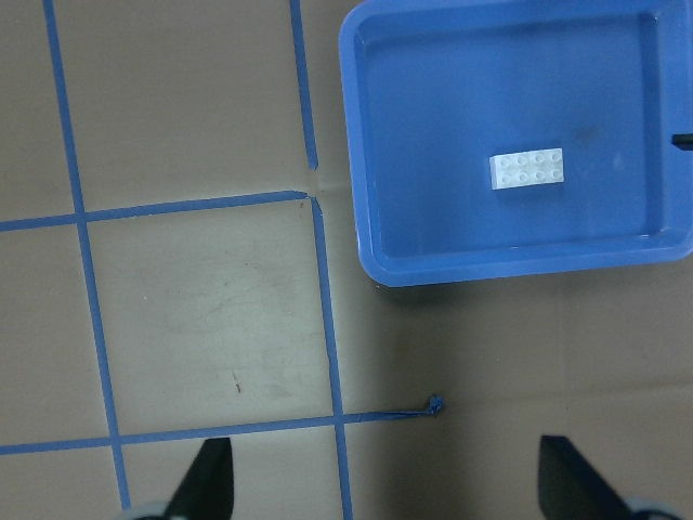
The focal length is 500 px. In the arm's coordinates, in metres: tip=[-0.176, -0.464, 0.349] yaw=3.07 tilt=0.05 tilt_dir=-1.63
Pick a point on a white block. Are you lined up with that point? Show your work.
White block: at (537, 167)
Where the gripper would land: (364, 294)
Offset right in the picture: about 0.170 m
Offset up in the picture: about 0.123 m
Picture right, in the arm's axes = (cos(yaw), sin(yaw)) = (cos(3.07), sin(3.07)) = (-0.997, 0.072)
Picture up, in the arm's axes = (-sin(yaw), cos(yaw)) = (-0.072, -0.997)
Move = offset right * picture right + offset up * picture up = 0.170 * (-0.997, 0.072) + 0.123 * (-0.072, -0.997) = (-0.178, -0.110) m
Goal = tip + move = (-0.176, -0.464) + (-0.178, -0.110) = (-0.354, -0.574) m
Distance to move = sqrt((-0.178)^2 + (-0.110)^2) = 0.209 m
Lined up (within 0.02 m)? 0.209 >= 0.02, so no
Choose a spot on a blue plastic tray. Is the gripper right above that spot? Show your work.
Blue plastic tray: at (456, 83)
Where the gripper would land: (364, 294)
Offset right in the picture: about 0.095 m
Offset up in the picture: about 0.208 m
Picture right, in the arm's axes = (cos(yaw), sin(yaw)) = (cos(3.07), sin(3.07)) = (-0.997, 0.072)
Picture up, in the arm's axes = (-sin(yaw), cos(yaw)) = (-0.072, -0.997)
Move = offset right * picture right + offset up * picture up = 0.095 * (-0.997, 0.072) + 0.208 * (-0.072, -0.997) = (-0.110, -0.201) m
Goal = tip + move = (-0.176, -0.464) + (-0.110, -0.201) = (-0.286, -0.665) m
Distance to move = sqrt((-0.110)^2 + (-0.201)^2) = 0.229 m
Lined up (within 0.02 m)? 0.229 >= 0.02, so no
